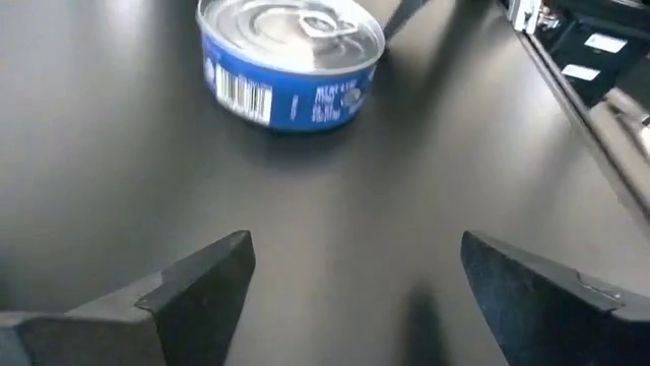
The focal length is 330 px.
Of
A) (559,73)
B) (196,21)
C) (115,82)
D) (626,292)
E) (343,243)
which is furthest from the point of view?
(559,73)

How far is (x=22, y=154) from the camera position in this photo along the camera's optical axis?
0.11m

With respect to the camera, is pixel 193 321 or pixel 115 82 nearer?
pixel 193 321

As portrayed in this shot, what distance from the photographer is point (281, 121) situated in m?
0.14

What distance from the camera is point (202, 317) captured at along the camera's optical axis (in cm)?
7.4

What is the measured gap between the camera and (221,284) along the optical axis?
8.3cm

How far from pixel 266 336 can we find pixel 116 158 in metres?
0.08

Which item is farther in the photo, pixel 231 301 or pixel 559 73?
pixel 559 73

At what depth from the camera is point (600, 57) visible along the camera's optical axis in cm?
41.9

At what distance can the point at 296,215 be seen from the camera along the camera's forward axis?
11.8 centimetres

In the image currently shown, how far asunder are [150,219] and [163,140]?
0.116ft

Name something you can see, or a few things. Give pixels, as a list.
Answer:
- blue-labelled can (289, 63)

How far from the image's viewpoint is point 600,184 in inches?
6.71

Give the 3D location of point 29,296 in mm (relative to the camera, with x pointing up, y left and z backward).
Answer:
(-29, 77, -85)

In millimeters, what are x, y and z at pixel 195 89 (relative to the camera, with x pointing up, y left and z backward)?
(44, 60, -148)

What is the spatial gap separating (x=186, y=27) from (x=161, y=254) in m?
0.14

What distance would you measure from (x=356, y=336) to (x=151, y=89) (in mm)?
129

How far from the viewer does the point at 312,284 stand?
104 mm
